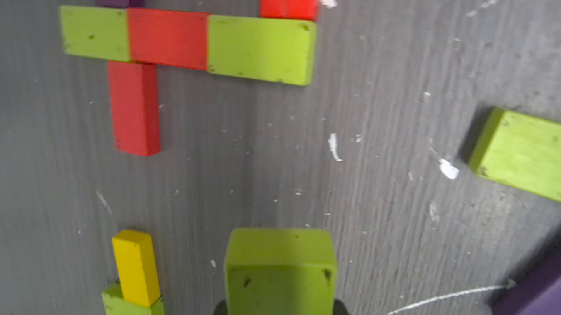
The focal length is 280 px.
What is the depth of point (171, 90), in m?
0.193
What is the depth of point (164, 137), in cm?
20.7
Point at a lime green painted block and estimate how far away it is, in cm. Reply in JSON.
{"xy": [257, 48], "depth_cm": 14.9}
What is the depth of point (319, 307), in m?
0.076
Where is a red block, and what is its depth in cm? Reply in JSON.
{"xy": [133, 77], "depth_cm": 18.3}
